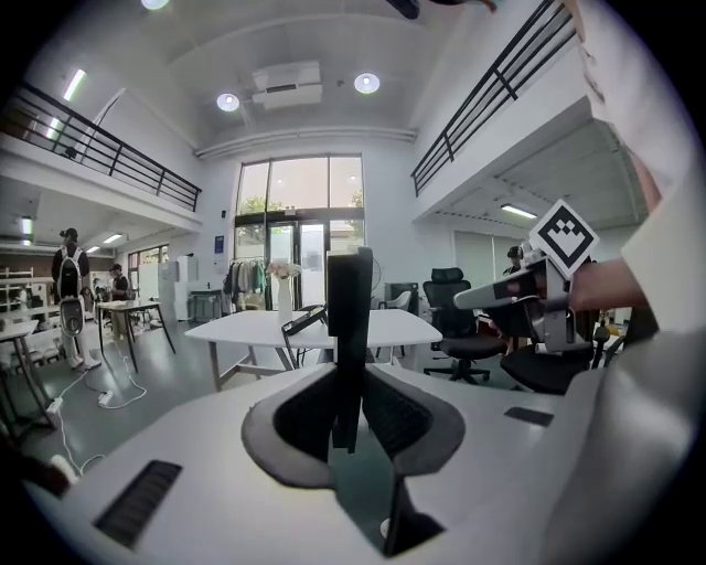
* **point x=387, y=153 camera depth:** 394 centimeters
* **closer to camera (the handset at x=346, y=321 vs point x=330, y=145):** the handset at x=346, y=321
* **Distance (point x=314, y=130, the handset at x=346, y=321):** 527 centimeters
